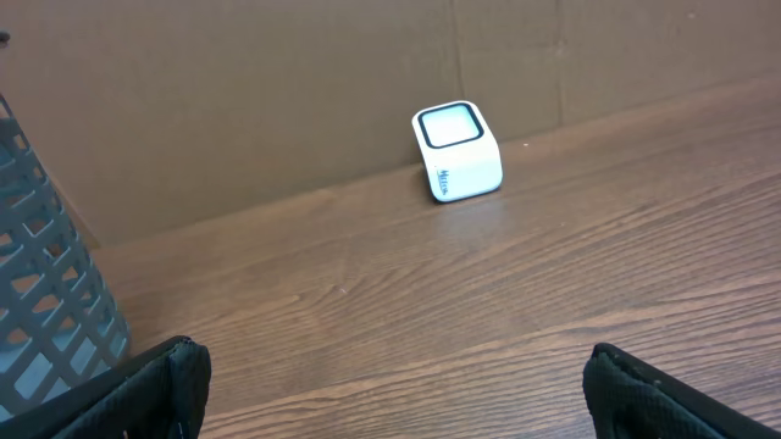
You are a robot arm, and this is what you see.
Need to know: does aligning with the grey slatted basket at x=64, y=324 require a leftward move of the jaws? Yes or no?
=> Yes
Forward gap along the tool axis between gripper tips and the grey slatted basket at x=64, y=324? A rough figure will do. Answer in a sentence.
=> To be level with the grey slatted basket at x=64, y=324, the gripper must still advance 14 cm.
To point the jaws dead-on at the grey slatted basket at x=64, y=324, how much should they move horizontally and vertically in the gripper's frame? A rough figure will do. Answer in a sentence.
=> The in-plane displacement from the gripper axis to the grey slatted basket at x=64, y=324 amounts to 23 cm to the left and 11 cm down.
